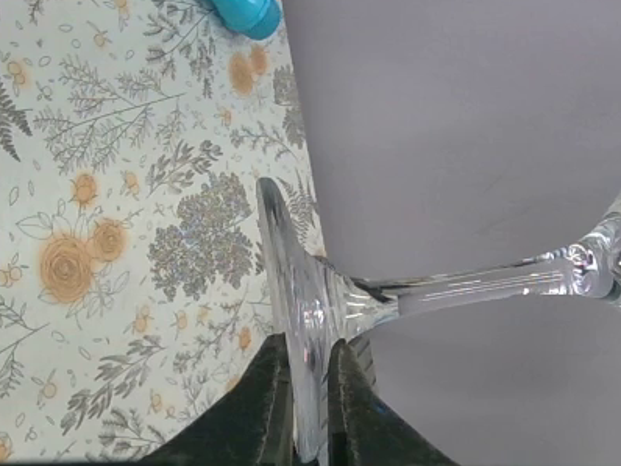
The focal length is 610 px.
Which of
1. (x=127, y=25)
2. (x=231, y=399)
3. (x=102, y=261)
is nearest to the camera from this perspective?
(x=231, y=399)

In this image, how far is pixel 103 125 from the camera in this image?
0.43m

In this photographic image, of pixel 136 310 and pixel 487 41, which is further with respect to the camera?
pixel 487 41

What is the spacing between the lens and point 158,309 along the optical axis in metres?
0.47

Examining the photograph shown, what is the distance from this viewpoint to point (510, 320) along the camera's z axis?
71.8cm

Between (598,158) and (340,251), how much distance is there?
318 mm

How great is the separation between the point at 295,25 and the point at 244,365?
39.9cm

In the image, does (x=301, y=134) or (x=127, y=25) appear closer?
(x=127, y=25)

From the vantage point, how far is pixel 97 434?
0.41 metres

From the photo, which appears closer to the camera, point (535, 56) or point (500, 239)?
point (535, 56)

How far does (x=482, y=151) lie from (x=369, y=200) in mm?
148

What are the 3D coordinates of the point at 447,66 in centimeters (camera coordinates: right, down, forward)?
(14.7, -17.9, 67.2)

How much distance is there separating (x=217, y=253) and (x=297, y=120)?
0.718ft

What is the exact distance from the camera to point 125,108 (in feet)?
1.49

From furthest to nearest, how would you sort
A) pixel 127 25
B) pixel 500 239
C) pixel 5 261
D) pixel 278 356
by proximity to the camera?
1. pixel 500 239
2. pixel 127 25
3. pixel 5 261
4. pixel 278 356

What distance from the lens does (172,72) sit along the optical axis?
1.658 ft

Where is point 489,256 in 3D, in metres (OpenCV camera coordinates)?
(0.207, 0.028, 0.708)

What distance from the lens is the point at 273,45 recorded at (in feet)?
2.16

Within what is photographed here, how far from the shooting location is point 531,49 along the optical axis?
631 mm

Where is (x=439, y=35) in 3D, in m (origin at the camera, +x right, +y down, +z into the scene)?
(0.137, -0.210, 0.666)

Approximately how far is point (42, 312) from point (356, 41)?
0.47 metres

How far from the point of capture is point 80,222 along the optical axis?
408 mm

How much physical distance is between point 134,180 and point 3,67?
4.69 inches
